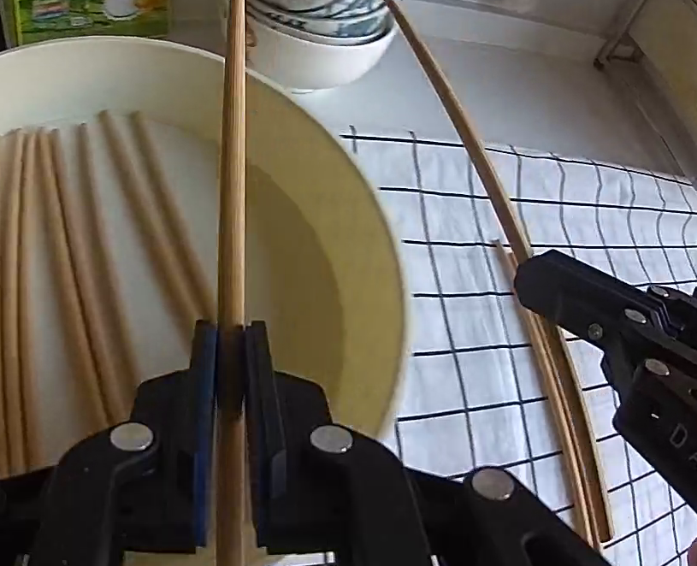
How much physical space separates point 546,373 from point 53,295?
1.015 ft

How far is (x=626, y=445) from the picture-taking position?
13.64 inches

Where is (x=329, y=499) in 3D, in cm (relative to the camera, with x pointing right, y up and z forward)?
(-0.2, -3.4, 7.8)

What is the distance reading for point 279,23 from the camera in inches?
12.03

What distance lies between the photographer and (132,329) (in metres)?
0.24

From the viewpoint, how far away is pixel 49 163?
0.853 ft

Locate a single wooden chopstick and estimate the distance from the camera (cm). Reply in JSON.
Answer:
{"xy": [233, 179], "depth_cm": 13.5}

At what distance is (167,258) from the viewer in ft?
0.86

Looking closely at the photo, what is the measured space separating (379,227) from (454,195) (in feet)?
0.48

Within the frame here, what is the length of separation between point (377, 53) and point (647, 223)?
320mm

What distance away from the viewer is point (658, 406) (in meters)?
0.11

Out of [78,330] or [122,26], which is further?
[122,26]

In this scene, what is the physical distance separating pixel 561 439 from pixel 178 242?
0.28 meters

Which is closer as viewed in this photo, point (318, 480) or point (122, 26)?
point (318, 480)

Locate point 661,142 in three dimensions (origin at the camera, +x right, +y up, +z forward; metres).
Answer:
(0.387, 0.146, 0.535)

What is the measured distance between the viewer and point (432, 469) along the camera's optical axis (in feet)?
0.95

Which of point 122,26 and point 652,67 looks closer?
point 122,26

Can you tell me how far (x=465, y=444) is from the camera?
0.995 feet
